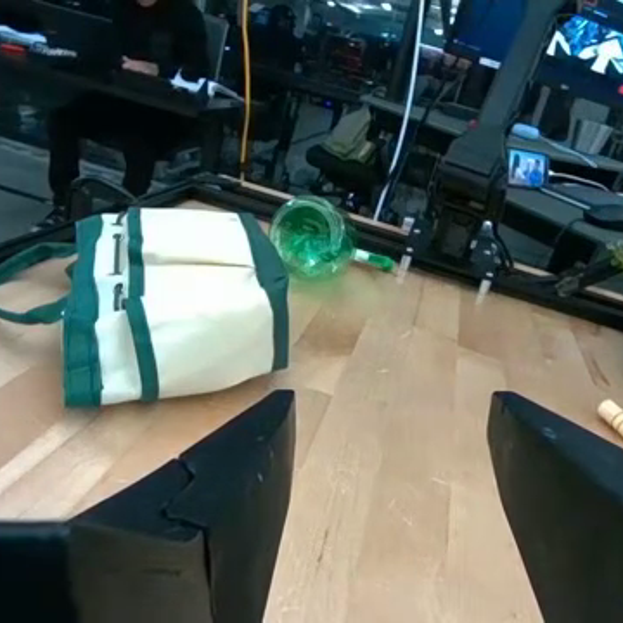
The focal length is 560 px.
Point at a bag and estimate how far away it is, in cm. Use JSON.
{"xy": [173, 308], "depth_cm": 35.3}
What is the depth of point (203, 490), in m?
0.065
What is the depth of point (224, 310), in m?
0.366
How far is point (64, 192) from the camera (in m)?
2.703
